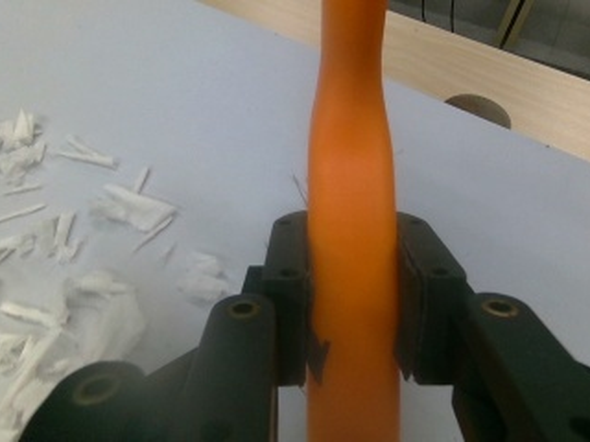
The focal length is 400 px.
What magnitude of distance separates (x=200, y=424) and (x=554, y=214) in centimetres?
22.0

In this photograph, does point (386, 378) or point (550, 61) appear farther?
point (550, 61)

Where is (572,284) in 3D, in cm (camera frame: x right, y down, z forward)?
(13.4, 3.1, 18.7)

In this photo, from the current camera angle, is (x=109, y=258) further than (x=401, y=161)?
No

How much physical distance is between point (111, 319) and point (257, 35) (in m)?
0.217

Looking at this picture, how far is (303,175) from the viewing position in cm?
22.6

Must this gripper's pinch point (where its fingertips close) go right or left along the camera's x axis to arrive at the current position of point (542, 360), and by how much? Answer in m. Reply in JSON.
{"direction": "right", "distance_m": 0.021}

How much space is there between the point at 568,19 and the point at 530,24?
112 mm

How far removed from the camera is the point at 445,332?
7.4 centimetres

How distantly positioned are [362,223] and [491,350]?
3.5cm

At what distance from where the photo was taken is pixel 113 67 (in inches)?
11.07

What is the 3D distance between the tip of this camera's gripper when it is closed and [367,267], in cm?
2.8

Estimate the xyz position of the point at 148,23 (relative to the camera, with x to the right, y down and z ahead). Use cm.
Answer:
(-11.0, -15.0, 30.5)

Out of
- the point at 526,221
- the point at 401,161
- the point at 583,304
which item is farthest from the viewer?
the point at 401,161

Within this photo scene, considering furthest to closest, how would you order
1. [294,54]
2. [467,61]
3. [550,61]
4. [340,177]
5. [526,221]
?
[550,61] > [467,61] > [294,54] > [526,221] > [340,177]

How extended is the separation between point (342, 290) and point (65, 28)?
0.329 meters

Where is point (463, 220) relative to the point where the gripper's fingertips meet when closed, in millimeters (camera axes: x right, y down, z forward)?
(76, -7, 96)

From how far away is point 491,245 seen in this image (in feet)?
0.653

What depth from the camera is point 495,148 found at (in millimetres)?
231

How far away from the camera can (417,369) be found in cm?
7.6

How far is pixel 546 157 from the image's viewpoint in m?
0.227

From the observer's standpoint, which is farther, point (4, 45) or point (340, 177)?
point (4, 45)

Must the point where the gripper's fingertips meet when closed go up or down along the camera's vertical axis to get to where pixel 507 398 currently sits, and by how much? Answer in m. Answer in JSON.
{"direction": "down", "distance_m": 0.017}

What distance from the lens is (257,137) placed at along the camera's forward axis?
9.56 inches

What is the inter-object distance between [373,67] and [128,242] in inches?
6.55

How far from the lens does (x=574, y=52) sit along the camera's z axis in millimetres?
1268

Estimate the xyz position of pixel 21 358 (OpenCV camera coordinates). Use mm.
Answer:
(-121, 61, 181)
